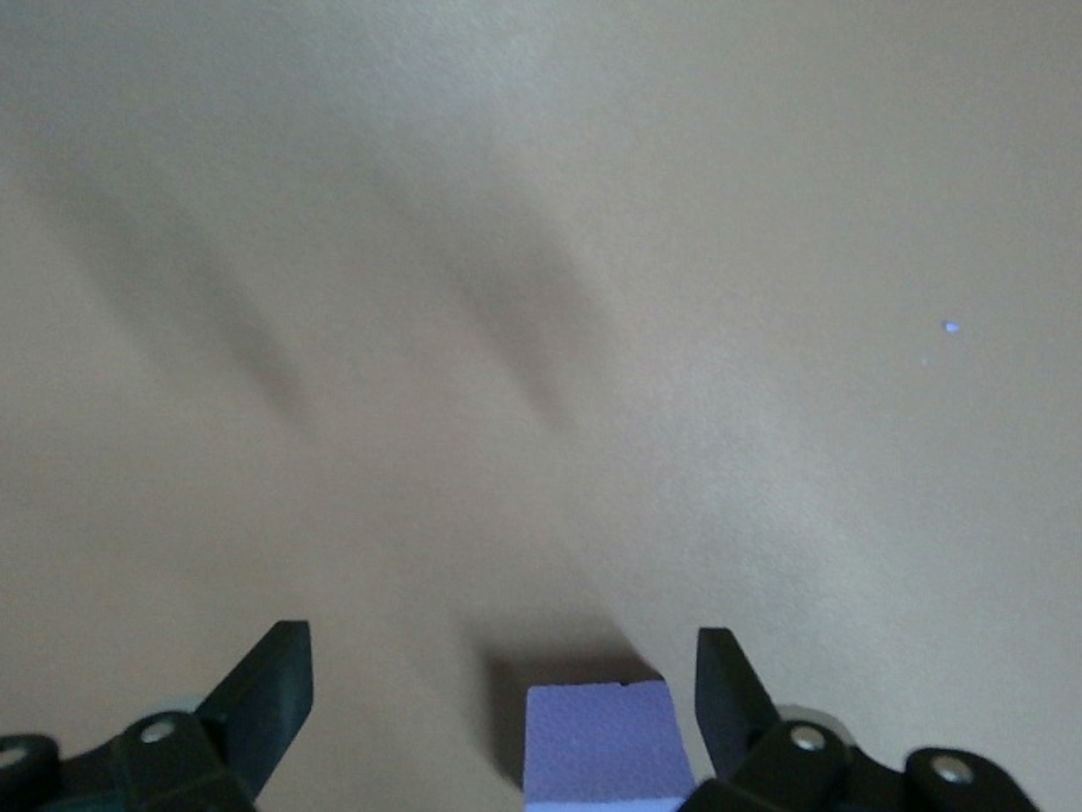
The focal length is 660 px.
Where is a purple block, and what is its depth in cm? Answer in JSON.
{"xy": [602, 743], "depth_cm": 23.9}
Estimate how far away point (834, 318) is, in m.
0.24
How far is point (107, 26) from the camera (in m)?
0.21
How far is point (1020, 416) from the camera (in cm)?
24.5
